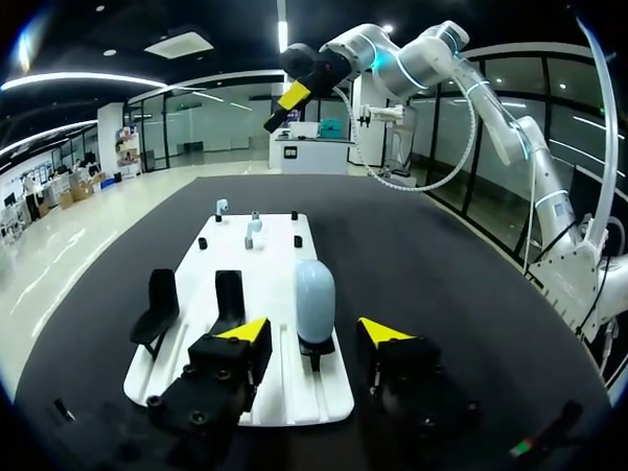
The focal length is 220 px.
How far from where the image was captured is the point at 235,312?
0.150 metres

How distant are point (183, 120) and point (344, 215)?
18.327 feet

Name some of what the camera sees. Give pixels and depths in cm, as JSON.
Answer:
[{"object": "case", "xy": [316, 298], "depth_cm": 10.9}]

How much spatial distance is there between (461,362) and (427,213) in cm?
35.8

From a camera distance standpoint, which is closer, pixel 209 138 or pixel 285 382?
pixel 285 382

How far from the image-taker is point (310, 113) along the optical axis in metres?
4.186

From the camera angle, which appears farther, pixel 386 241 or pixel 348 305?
pixel 386 241

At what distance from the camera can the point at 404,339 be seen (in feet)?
0.268

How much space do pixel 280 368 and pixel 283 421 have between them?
0.039m

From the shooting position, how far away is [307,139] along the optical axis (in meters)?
2.395

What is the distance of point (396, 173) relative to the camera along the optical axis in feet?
8.876

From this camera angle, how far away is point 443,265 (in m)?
0.248

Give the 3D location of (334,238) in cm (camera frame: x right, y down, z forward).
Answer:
(2.9, 0.4, 30.1)

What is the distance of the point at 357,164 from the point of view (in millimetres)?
4225

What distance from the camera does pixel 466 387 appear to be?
0.101 metres

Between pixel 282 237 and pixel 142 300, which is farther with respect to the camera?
pixel 282 237

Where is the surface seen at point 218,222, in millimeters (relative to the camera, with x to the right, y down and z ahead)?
(-149, -20, 322)

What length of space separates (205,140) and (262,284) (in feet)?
17.449
